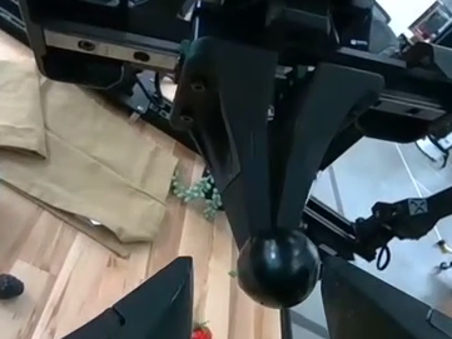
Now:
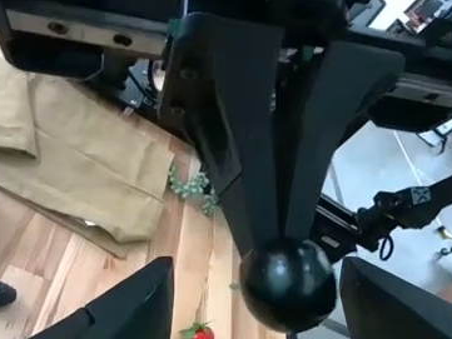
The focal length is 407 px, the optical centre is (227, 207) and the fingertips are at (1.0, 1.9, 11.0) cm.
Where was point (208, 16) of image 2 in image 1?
[215, 41]
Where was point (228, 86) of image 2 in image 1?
[231, 98]
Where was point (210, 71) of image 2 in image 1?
[216, 85]
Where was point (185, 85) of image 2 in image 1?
[195, 97]
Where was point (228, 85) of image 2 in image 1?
[231, 97]
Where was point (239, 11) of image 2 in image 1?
[243, 35]
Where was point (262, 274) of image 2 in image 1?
[256, 255]
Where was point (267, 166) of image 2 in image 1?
[264, 165]
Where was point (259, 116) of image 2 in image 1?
[258, 124]
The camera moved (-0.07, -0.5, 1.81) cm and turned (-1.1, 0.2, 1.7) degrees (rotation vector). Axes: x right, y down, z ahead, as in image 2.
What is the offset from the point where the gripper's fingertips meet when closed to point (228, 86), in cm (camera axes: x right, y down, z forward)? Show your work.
In image 1: (231, 98)
Lens distortion: small
Without the rotation = (231, 98) rotated by (1.1, -0.2, -1.7) degrees = (226, 90)
Parallax in y = 90 − 86 = 4 px, too small to triangulate
Estimated depth ≈ 11.7 cm
Right of the camera = (x − centre x) × depth / focal length = (228 − 227) × 11.7 / 407 = 0.0 cm
Down from the camera = (y − centre y) × depth / focal length = (86 − 207) × 11.7 / 407 = -3.5 cm
Offset = (right, down, depth) − fingertips = (0.0, -3.5, 11.7) − (1.0, 1.9, 11.0) = (-1.0, -5.4, 0.7) cm
Would the fingertips close on that exact spot? no
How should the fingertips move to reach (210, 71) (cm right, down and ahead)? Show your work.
In image 1: (216, 85)
Lens distortion: small
Without the rotation = (216, 85) rotated by (1.1, -0.2, -1.7) degrees = (211, 77)
Parallax in y = 77 − 71 = 6 px, too small to triangulate
Estimated depth ≈ 12.0 cm
Right of the camera = (x − centre x) × depth / focal length = (210 − 227) × 12.0 / 407 = -0.5 cm
Down from the camera = (y − centre y) × depth / focal length = (71 − 207) × 12.0 / 407 = -4.0 cm
Offset = (right, down, depth) − fingertips = (-0.5, -4.0, 12.0) − (1.0, 1.9, 11.0) = (-1.5, -5.9, 1.0) cm
Would the fingertips close on that exact spot? no
